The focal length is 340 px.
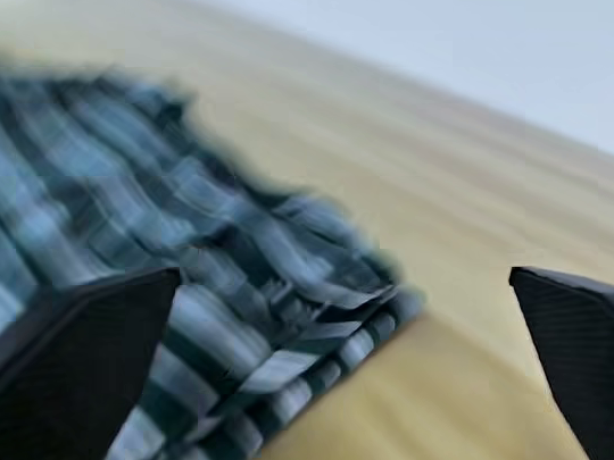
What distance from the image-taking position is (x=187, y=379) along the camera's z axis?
127 millimetres

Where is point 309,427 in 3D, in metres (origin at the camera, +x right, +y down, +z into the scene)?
(0.001, 0.075, 0.127)

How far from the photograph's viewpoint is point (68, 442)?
0.056 m

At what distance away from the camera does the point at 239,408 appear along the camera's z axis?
0.123m

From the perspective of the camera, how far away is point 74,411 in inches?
2.26

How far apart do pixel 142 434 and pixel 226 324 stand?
50 millimetres

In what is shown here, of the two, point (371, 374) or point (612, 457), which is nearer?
point (612, 457)

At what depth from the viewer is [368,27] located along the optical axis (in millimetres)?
636

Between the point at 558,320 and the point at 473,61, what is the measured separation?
614 millimetres

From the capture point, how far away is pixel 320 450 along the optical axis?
121 millimetres

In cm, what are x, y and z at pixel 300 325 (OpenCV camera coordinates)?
(-0.3, 4.5, 15.9)

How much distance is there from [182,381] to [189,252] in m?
0.070

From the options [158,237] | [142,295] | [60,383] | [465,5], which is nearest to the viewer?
[60,383]

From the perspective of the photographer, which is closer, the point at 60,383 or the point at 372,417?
the point at 60,383

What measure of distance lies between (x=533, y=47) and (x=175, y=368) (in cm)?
62.6

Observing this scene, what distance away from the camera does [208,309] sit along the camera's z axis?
154 mm

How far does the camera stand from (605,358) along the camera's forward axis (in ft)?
0.193

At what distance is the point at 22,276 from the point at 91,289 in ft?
0.380

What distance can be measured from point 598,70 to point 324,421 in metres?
0.597

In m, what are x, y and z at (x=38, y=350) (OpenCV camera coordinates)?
(-0.039, 0.018, 0.050)

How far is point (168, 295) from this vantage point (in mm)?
90

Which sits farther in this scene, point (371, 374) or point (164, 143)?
point (164, 143)

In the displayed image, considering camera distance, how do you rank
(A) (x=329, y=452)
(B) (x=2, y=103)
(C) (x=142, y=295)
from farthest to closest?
(B) (x=2, y=103), (A) (x=329, y=452), (C) (x=142, y=295)
